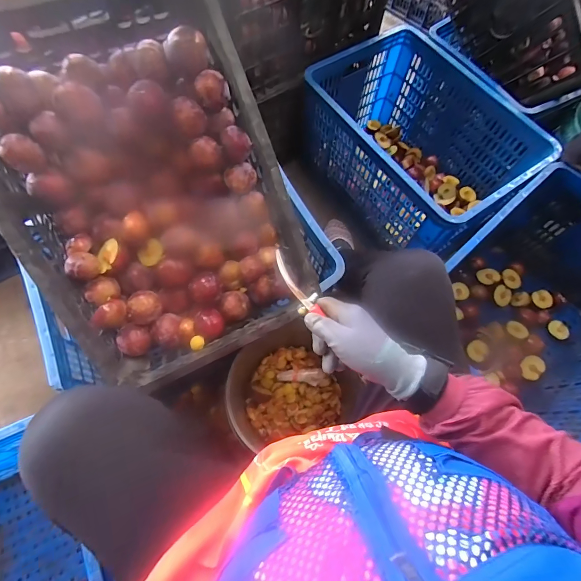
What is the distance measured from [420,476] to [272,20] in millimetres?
834

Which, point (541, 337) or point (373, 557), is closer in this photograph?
point (373, 557)

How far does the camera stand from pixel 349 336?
0.359 m

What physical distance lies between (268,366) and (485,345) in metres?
0.557

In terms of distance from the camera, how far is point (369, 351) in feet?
1.147

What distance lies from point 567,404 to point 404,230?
49.4cm

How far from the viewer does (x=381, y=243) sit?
3.098ft

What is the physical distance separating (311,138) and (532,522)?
0.958 meters

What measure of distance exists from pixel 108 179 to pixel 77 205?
6.1cm

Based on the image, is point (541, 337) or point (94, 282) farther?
point (541, 337)

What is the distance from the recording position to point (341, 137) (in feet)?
2.757

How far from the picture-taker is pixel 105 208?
1.737ft

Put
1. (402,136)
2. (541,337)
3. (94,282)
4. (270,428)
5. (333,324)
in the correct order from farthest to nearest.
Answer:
(402,136) → (541,337) → (270,428) → (94,282) → (333,324)

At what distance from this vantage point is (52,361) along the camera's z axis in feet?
1.762

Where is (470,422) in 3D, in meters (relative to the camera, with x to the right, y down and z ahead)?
(0.177, 0.130, 0.326)

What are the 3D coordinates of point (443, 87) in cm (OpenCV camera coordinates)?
(41.5, -55.1, 90.0)

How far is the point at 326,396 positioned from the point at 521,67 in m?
0.916

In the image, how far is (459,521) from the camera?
0.714 ft

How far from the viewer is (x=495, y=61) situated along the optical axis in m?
0.852

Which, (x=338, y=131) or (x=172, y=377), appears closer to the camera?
(x=172, y=377)

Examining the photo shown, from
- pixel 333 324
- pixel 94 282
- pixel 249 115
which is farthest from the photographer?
pixel 94 282

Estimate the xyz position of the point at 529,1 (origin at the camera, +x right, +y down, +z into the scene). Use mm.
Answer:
(521, -632, 724)

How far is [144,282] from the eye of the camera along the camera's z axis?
1.817 feet
